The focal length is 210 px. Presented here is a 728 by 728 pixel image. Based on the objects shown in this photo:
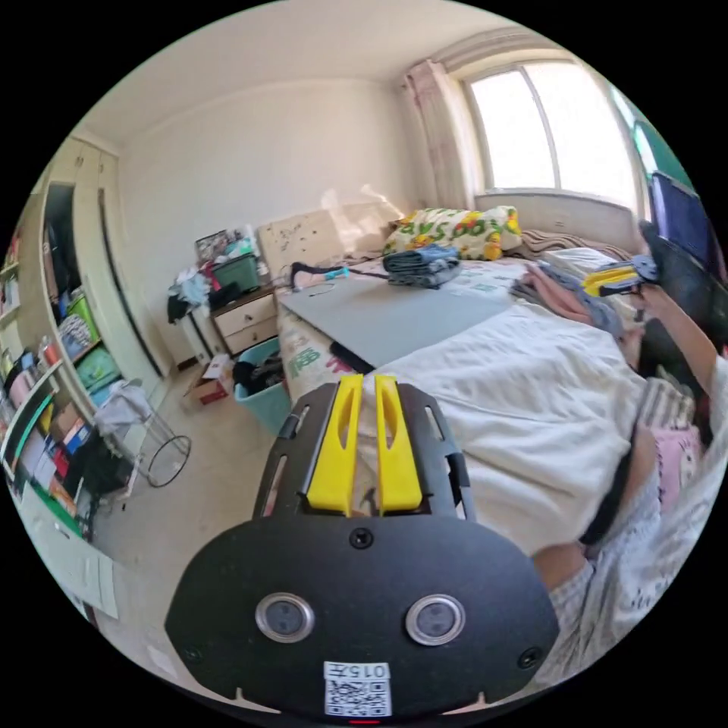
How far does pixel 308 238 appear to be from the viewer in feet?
5.669

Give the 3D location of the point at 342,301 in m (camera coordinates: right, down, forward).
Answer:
(-0.091, -0.263, 0.777)

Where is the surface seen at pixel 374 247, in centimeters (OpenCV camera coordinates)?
(8.8, -128.3, 199.7)

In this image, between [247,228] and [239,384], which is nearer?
[239,384]

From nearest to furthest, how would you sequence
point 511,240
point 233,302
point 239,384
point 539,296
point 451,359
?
point 451,359
point 539,296
point 239,384
point 511,240
point 233,302

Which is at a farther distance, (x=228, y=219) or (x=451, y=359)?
(x=228, y=219)

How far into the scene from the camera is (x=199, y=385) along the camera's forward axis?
1.124 metres

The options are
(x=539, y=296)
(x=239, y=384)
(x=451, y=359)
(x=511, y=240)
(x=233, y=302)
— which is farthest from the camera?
(x=233, y=302)

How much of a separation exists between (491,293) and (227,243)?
6.878ft

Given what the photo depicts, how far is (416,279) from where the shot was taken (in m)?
0.751

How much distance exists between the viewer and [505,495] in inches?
6.15

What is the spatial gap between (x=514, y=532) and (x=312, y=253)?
2.166 metres

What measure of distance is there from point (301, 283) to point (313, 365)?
1.162 meters

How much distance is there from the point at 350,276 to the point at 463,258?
2.393 feet

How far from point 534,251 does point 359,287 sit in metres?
1.187

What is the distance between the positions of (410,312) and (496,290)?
0.362 meters

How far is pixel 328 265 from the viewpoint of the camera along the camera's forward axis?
1601mm

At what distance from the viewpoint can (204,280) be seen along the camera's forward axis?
4.169 ft

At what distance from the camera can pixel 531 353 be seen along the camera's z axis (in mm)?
309

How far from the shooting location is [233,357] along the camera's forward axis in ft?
4.924

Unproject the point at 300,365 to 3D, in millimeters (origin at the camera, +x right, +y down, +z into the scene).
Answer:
(-147, -13, 461)

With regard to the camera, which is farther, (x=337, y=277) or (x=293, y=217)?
(x=293, y=217)

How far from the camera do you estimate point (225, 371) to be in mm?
1297
